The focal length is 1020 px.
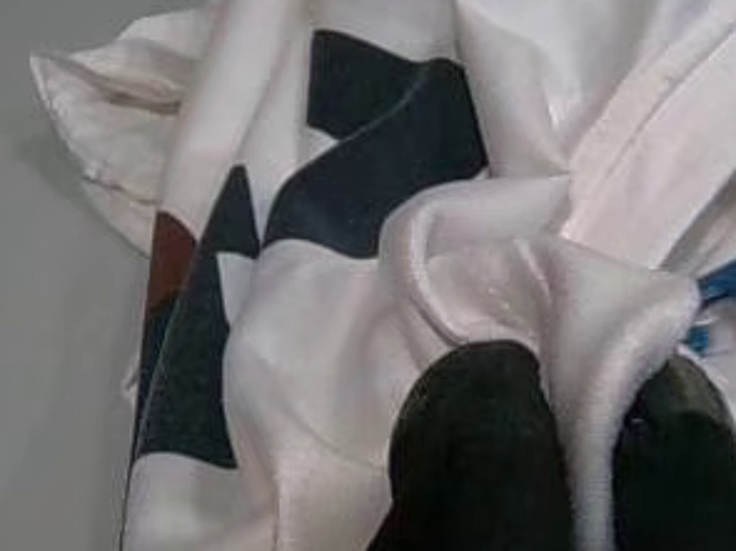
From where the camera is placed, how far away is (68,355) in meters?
0.226

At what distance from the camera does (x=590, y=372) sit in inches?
3.11

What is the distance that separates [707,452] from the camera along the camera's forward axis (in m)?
0.068

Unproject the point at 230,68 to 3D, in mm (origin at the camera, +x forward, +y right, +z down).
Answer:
(216, -28, -42)

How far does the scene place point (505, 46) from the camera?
0.555 ft

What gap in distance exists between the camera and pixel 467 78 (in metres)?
0.170

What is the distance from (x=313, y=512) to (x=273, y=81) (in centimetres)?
11.8

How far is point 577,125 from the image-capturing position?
16.0 centimetres

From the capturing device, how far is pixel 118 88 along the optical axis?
0.288 metres

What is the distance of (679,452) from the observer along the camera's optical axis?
6.8 cm

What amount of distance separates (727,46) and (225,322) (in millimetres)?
92

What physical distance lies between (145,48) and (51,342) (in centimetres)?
9.8

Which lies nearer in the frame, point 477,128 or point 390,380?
point 390,380

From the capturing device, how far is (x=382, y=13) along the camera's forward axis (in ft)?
0.641

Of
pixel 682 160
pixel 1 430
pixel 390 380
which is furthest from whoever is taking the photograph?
pixel 1 430

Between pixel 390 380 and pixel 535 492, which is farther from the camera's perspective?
pixel 390 380

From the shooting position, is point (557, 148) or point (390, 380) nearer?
point (390, 380)

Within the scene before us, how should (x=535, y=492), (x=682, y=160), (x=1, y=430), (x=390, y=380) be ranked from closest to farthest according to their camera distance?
(x=535, y=492), (x=390, y=380), (x=682, y=160), (x=1, y=430)

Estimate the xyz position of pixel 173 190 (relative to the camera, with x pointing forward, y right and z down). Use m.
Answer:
(0.199, -0.037, -0.016)

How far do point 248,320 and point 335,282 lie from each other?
0.040 feet

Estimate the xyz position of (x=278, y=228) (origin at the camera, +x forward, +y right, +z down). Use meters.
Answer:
(0.154, -0.013, -0.007)

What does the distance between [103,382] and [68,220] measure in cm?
6.9
